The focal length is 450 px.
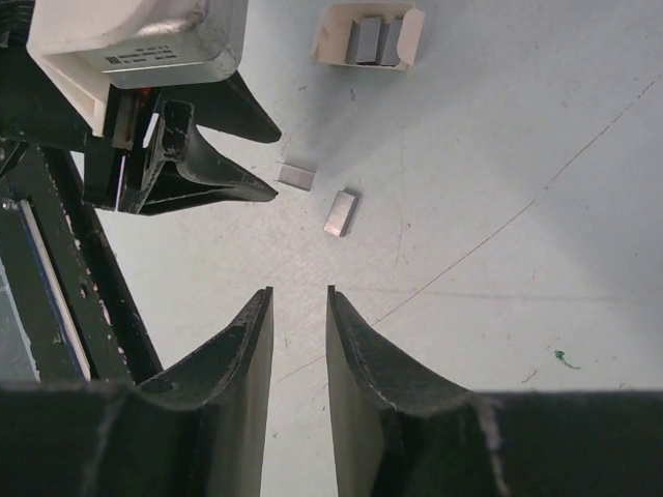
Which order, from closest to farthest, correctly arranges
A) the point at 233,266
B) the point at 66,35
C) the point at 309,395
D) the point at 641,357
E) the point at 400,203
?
the point at 66,35 < the point at 641,357 < the point at 400,203 < the point at 309,395 < the point at 233,266

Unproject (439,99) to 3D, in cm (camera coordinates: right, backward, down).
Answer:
(6.0, -25.4, -8.3)

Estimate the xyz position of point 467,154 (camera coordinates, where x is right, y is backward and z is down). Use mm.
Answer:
(73, -246, -51)

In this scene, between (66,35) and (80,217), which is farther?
(80,217)

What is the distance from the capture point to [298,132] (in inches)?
11.60

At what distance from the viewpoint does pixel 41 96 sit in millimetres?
157

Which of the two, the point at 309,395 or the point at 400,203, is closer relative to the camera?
the point at 400,203

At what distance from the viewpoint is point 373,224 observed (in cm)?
27.0

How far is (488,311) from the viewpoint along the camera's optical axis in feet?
0.787

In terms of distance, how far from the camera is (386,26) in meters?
0.265

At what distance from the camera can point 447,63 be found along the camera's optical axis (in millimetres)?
252

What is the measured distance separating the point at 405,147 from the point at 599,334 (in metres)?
0.137

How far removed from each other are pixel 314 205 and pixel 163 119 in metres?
0.146

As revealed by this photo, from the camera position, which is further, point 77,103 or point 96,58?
point 77,103

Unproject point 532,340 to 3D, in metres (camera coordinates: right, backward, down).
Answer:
(0.101, -0.230, 0.046)

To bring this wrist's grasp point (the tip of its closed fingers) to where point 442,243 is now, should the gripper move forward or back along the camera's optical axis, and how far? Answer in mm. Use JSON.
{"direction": "forward", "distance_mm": 102}

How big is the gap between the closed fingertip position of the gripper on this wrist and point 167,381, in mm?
77

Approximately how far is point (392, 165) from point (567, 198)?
9.3 cm

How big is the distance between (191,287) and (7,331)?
0.863ft

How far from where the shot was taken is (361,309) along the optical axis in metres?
0.272

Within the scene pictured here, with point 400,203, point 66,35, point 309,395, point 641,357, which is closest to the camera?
point 66,35

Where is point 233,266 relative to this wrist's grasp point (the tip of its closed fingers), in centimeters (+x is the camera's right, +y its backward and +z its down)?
(-5.9, -16.8, -0.4)

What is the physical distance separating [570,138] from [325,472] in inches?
9.28

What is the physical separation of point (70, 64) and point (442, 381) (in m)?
0.115

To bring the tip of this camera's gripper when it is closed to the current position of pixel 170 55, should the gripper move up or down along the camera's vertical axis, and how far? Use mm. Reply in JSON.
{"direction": "up", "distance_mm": 65}

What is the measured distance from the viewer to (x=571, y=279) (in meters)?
0.223

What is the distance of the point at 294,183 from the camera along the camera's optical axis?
0.966 feet
